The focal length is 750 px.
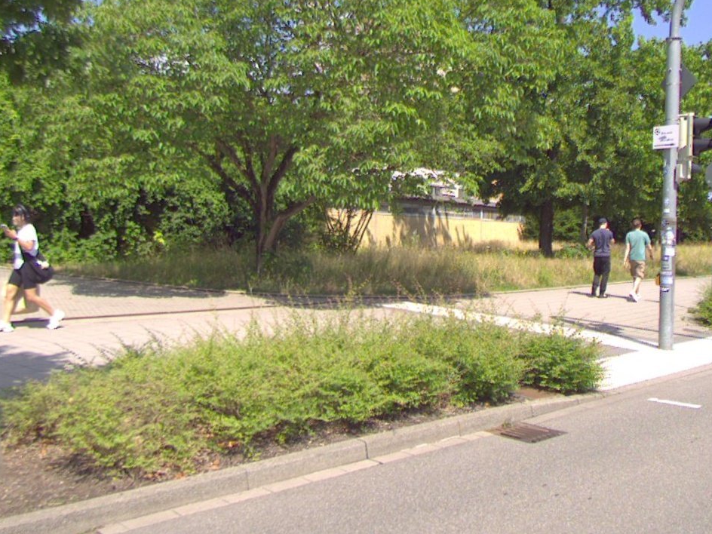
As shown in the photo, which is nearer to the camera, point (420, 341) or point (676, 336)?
point (420, 341)

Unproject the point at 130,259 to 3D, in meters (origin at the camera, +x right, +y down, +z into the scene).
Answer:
(-5.79, -0.18, 19.29)

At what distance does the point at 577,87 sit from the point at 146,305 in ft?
58.2

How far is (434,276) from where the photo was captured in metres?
17.1

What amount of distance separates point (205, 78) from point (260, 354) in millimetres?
6945

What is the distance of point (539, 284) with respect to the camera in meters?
18.6

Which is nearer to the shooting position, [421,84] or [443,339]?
[443,339]

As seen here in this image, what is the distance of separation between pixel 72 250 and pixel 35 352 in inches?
498

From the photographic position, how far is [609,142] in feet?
87.6

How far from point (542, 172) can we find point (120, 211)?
544 inches

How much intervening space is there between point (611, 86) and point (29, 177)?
18.3 meters

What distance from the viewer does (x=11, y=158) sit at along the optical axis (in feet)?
66.5

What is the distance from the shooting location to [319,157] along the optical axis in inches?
473

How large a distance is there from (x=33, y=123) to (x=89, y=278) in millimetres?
3781

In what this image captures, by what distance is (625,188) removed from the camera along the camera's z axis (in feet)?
79.1

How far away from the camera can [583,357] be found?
7.52 m

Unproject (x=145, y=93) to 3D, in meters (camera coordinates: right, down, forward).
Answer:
(-3.51, -2.79, 12.42)

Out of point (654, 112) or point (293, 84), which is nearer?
point (293, 84)

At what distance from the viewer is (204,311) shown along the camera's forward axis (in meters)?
12.0

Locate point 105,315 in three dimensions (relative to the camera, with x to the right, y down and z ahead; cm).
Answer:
(-374, 70, 1123)

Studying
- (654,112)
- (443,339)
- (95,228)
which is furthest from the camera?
(654,112)

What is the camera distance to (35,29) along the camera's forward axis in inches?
168

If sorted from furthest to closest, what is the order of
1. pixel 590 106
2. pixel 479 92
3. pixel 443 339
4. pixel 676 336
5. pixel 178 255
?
1. pixel 590 106
2. pixel 178 255
3. pixel 479 92
4. pixel 676 336
5. pixel 443 339
